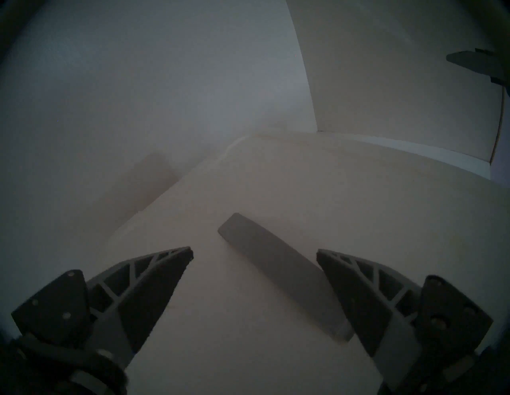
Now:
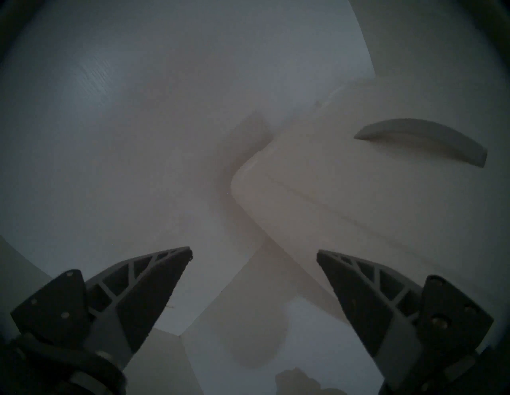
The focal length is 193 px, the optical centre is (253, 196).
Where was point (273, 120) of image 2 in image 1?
[180, 160]
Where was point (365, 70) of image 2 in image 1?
[301, 100]
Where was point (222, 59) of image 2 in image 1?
[112, 94]
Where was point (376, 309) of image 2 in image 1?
on the gripper
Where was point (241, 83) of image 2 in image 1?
[136, 121]
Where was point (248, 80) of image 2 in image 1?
[146, 117]
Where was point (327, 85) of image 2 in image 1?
[252, 118]
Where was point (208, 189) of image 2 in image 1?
[98, 241]
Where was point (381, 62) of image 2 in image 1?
[320, 91]
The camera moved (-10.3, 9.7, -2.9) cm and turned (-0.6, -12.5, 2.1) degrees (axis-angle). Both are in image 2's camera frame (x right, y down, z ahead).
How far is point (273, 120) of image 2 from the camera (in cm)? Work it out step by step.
In image 1: (180, 160)
Lens distortion: small
Without the rotation = (180, 160) rotated by (0.6, 12.5, -2.1) degrees = (224, 162)
Shift in x = 224 - 273 = -49 px
Pixels from centre = 224 - 253 = -29 px
Depth = (focal length * move right - pixels from centre * move ahead) / shift = (193 * (-10.3) - (-29) * (-2.9)) / (-49) = (-1987.9 - 84.1) / (-49) = -2072 / (-49) = 42.3 cm
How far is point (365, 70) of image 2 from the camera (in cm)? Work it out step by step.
In image 1: (301, 100)
Lens distortion: too large to triangulate
Estimated depth ≈ 55.4 cm
